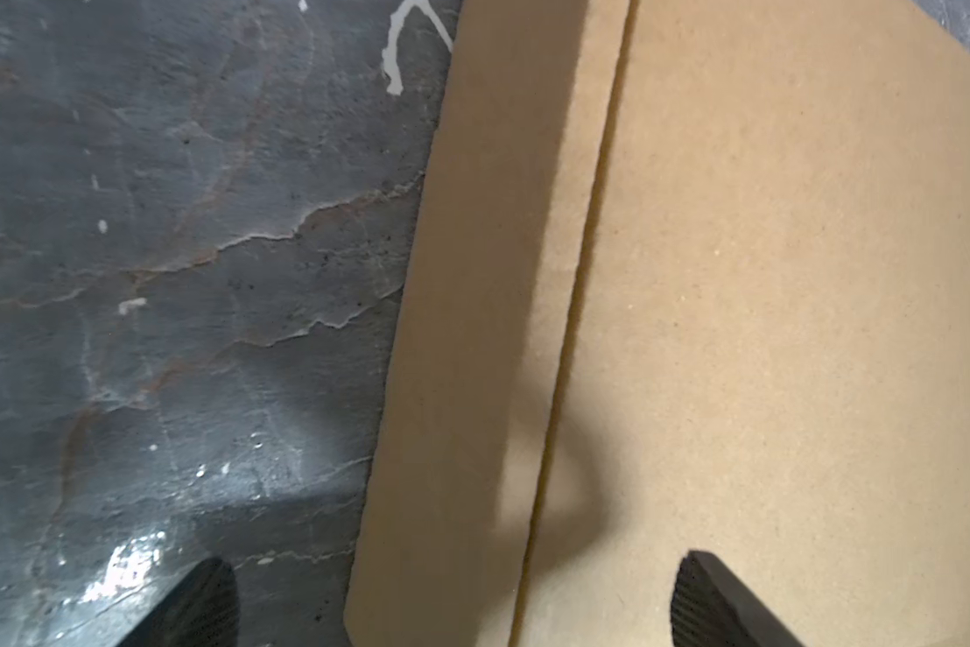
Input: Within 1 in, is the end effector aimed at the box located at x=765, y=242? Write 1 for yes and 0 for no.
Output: 0
